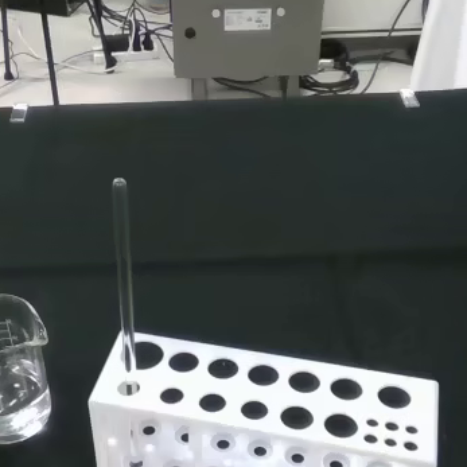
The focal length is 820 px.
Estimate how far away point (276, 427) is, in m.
0.530
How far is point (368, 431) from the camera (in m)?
0.528
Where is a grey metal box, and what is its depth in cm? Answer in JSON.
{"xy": [249, 14], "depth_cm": 241.5}
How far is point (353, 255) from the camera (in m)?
0.814
